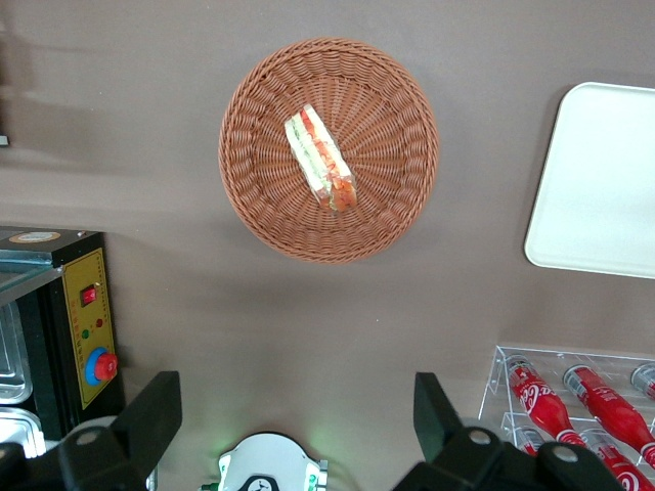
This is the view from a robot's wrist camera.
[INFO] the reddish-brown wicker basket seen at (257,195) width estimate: 29 cm
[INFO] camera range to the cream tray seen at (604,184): 58 cm
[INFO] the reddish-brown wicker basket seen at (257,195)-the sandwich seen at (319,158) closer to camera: the sandwich
